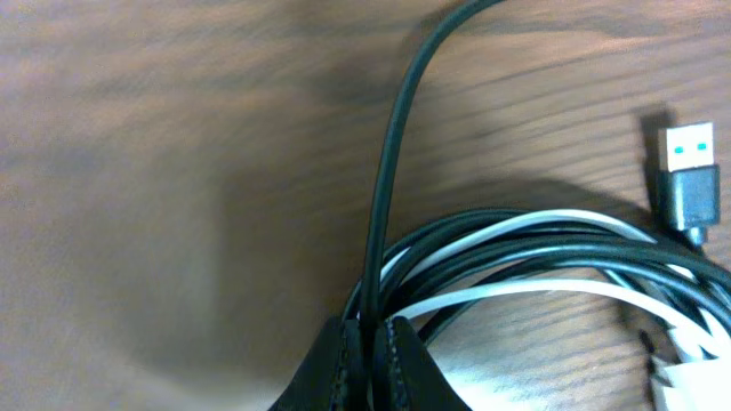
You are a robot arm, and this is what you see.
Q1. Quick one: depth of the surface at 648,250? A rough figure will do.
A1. 0.09 meters

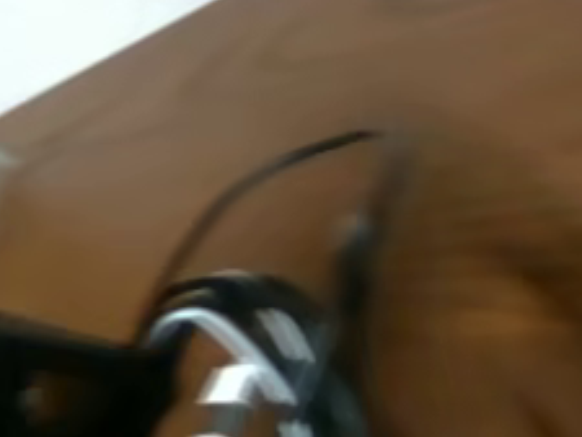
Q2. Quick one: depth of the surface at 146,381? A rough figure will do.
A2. 0.31 meters

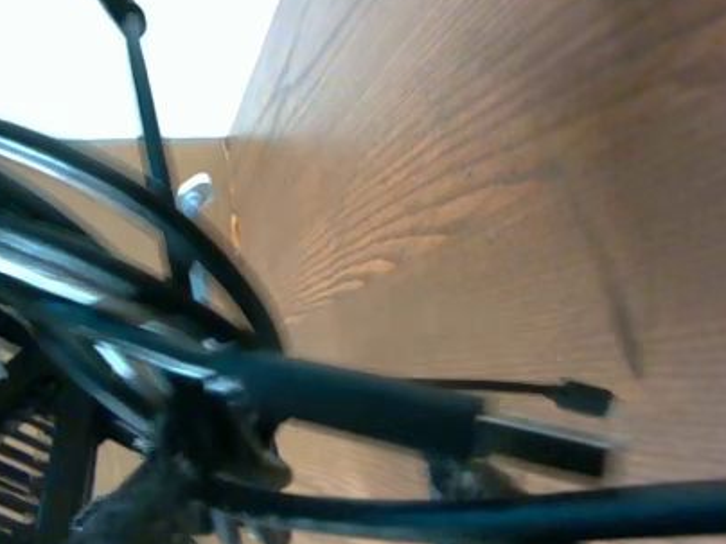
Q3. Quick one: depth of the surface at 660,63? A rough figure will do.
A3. 0.23 meters

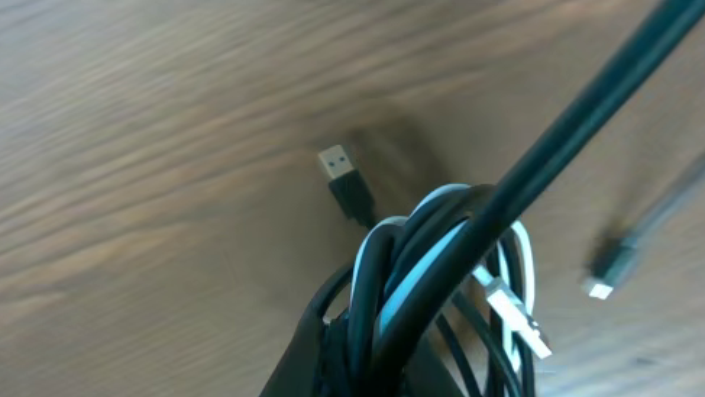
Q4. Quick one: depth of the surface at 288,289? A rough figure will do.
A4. 0.25 meters

